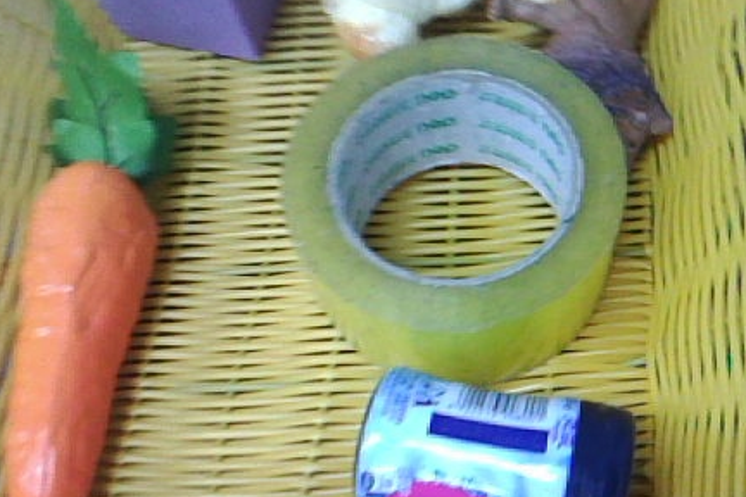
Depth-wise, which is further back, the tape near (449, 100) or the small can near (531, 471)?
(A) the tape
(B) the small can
A
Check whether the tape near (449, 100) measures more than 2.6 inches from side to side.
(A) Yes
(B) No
A
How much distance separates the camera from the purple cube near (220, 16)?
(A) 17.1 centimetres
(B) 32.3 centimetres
B
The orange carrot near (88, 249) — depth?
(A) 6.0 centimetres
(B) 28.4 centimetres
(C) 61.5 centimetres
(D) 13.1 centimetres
B
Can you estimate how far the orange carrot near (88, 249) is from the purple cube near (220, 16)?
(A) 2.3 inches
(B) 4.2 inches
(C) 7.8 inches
B
